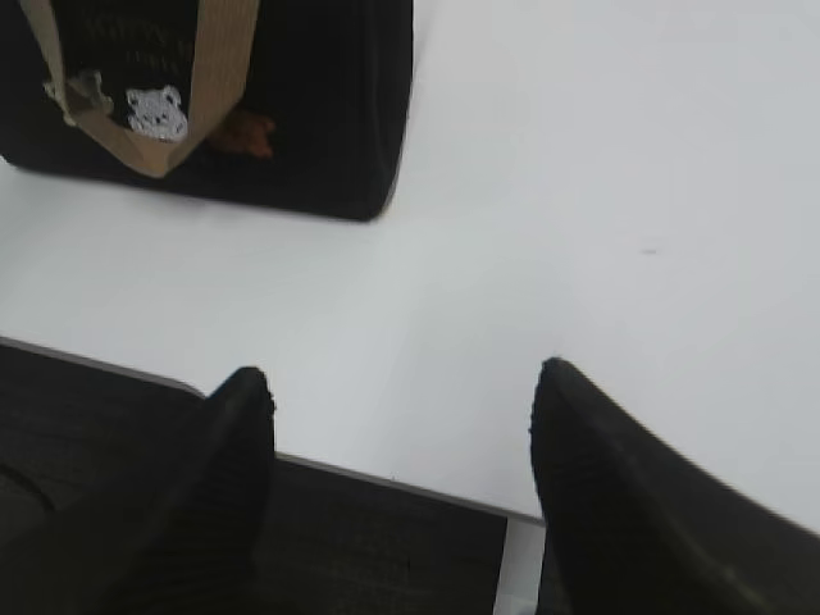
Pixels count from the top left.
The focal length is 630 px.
the black bag seen at (322, 114) lateral offset from the jaws ... Left: 4.0 cm.
the black bag seen at (322, 114) depth along approach from fingertips ... 24.5 cm.
